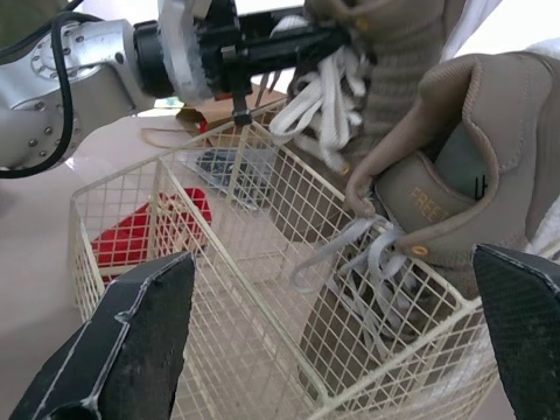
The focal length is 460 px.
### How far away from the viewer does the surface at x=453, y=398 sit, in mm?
256 millimetres.

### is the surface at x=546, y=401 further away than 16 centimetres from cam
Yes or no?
No.

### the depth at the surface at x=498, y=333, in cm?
8.9 centimetres.

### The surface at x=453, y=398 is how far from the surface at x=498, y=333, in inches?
7.7 inches.

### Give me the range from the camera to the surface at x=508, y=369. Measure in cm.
8.4 centimetres.

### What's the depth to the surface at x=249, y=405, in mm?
352 millimetres.

